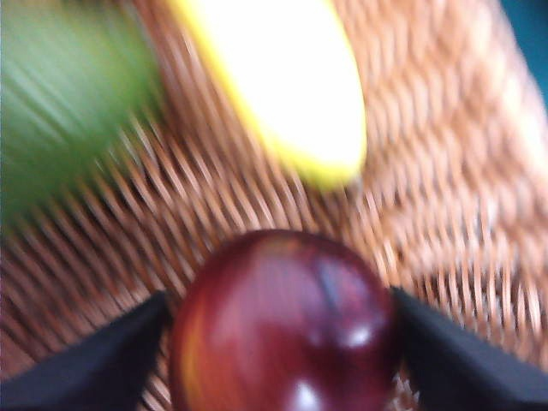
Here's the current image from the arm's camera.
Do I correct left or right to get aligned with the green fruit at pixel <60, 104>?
Left.
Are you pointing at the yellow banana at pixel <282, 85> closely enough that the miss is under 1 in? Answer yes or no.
No.
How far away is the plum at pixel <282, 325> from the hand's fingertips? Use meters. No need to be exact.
About 0.03 m.
